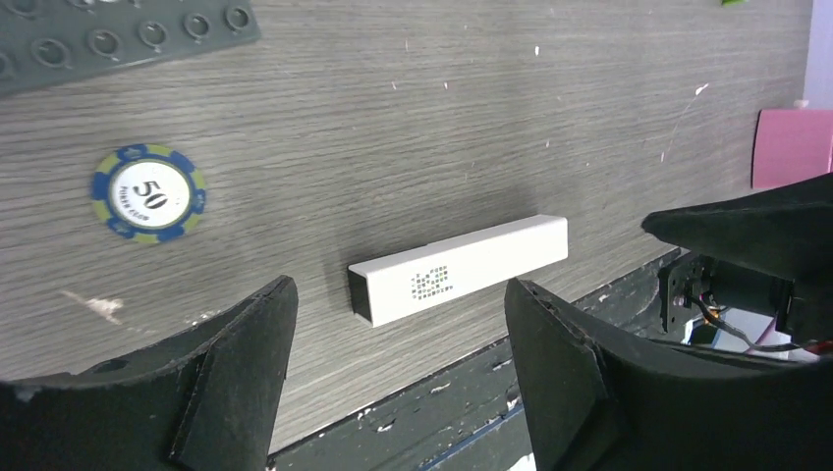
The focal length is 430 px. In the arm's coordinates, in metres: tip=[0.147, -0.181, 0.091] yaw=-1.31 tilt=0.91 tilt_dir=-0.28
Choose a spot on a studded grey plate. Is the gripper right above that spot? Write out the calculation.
Studded grey plate: pixel (71, 39)
Spot straight below the gripper: (319, 254)
Offset right in the picture ≈ -0.092 m
Offset up in the picture ≈ 0.086 m
Picture right, in the arm's axes = (cos(yaw), sin(yaw)) = (cos(-1.31), sin(-1.31)) = (0.258, -0.966)
Picture up, in the arm's axes = (-sin(yaw), cos(yaw)) = (0.966, 0.258)
Move = offset right * picture right + offset up * picture up = -0.092 * (0.258, -0.966) + 0.086 * (0.966, 0.258) = (0.059, 0.111) m
New position = tip + move = (0.147, -0.181) + (0.059, 0.111) = (0.206, -0.070) m
Length of the move = sqrt(0.059^2 + 0.111^2) = 0.126 m
Lined up (within 0.02 m)? 0.126 >= 0.02, so no
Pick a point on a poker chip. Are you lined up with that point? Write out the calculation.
Poker chip: pixel (148, 183)
Spot straight below the gripper: (319, 254)
Offset right in the picture ≈ -0.072 m
Offset up in the picture ≈ 0.036 m
Picture right, in the arm's axes = (cos(yaw), sin(yaw)) = (cos(-1.31), sin(-1.31)) = (0.258, -0.966)
Picture up, in the arm's axes = (-sin(yaw), cos(yaw)) = (0.966, 0.258)
Move = offset right * picture right + offset up * picture up = -0.072 * (0.258, -0.966) + 0.036 * (0.966, 0.258) = (0.016, 0.079) m
New position = tip + move = (0.147, -0.181) + (0.016, 0.079) = (0.163, -0.102) m
Length of the move = sqrt(0.016^2 + 0.079^2) = 0.081 m
Lined up (within 0.02 m)? 0.081 >= 0.02, so no
